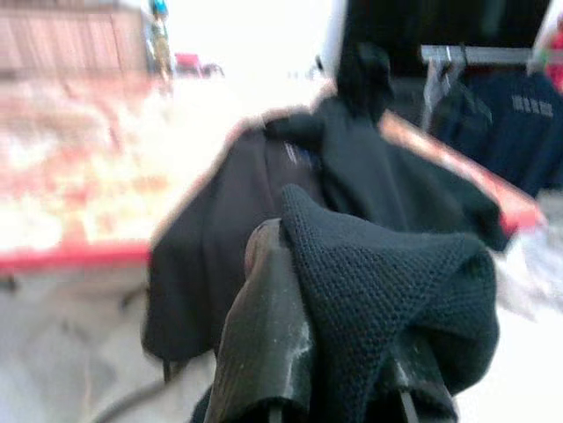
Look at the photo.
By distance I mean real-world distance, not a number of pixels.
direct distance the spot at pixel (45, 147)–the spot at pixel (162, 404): 28.4 in.
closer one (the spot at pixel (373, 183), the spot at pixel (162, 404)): The spot at pixel (373, 183).
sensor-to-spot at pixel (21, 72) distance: 38.7 in.
